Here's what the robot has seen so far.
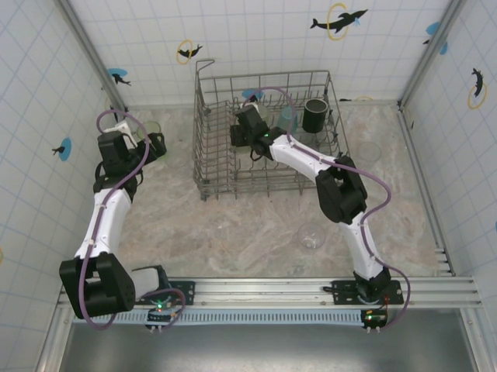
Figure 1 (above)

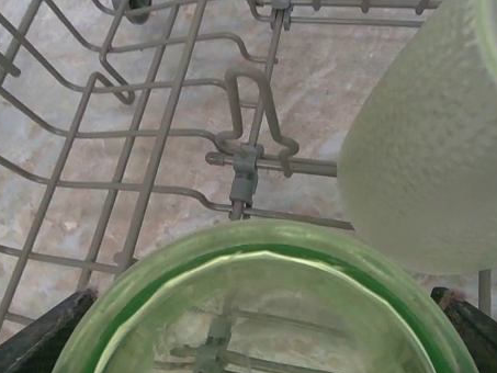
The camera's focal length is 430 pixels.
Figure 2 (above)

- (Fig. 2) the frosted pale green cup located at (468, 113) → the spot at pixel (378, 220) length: 7.1 cm
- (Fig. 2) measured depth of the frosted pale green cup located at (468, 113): 8.2 cm
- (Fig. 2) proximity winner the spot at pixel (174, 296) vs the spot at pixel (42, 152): the spot at pixel (174, 296)
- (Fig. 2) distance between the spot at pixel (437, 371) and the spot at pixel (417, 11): 23.6 cm
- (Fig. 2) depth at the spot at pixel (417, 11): 25.8 cm
